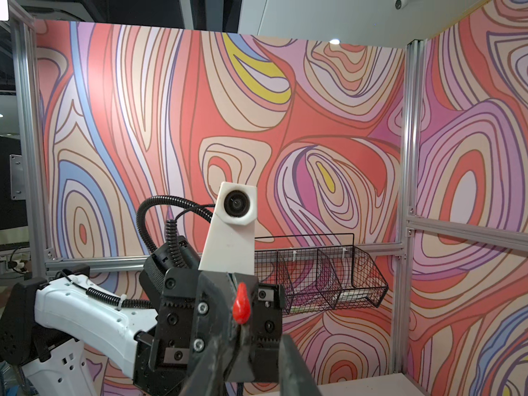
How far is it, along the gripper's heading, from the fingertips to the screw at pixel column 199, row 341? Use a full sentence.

Along where the gripper points, the separation between its tips and the screw at pixel column 199, row 341 is 1.7 inches.

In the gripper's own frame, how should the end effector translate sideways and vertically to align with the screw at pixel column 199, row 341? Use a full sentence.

Move the gripper 1.5 inches to the left and 2.2 inches down.

